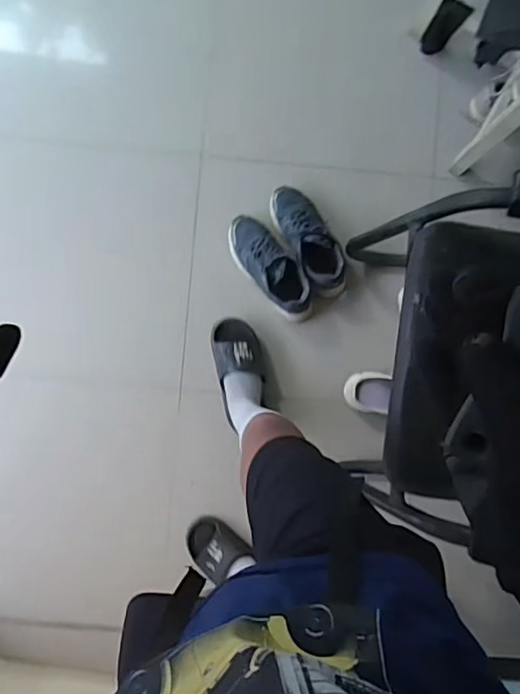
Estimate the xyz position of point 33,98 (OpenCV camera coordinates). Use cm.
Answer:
(-58.3, -63.8, 136.5)

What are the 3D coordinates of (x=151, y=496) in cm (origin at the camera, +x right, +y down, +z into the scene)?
(-27.0, 37.0, 132.9)

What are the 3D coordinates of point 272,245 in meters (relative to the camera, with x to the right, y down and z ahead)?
(0.030, -0.239, 1.265)

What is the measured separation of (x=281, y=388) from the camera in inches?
53.70

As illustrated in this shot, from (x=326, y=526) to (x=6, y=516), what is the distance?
101.5 cm

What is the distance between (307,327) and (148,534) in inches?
25.49

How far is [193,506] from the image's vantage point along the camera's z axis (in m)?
1.322

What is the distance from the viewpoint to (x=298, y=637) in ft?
1.230

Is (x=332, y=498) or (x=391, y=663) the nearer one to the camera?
(x=391, y=663)

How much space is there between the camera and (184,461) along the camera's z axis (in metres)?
1.339

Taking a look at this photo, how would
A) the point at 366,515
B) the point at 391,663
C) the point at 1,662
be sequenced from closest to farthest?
1. the point at 391,663
2. the point at 366,515
3. the point at 1,662

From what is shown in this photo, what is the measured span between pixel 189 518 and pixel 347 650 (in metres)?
0.998

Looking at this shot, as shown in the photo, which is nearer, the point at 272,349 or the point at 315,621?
the point at 315,621

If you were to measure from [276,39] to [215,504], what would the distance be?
46.66 inches

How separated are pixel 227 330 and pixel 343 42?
0.797m

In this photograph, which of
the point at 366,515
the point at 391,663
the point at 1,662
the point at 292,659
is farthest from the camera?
the point at 1,662

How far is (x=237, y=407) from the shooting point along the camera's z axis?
4.053 feet

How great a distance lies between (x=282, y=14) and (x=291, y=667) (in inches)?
58.04

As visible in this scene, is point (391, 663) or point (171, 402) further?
point (171, 402)

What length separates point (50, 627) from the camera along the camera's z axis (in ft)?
4.149

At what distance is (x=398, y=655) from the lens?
1.233 feet

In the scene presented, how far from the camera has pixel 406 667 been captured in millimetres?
365

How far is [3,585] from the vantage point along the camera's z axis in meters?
1.257
